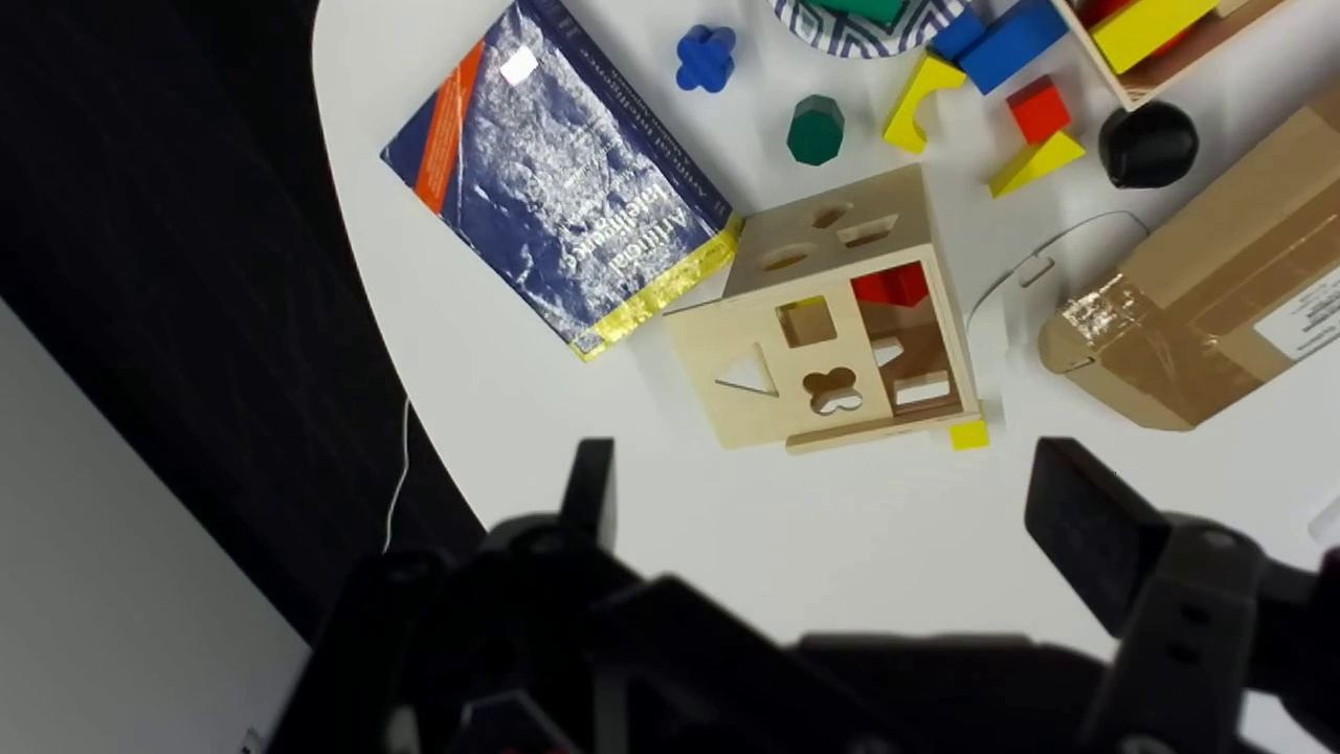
Is the cube-shaped light-wood box at 851,344 under 20 inches across? Format: JSON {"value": true}
Within the camera frame, is the cube-shaped light-wood box at 851,344 situated up or down from the round blue-and-white patterned bowl at 860,44? Format: JSON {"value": "down"}
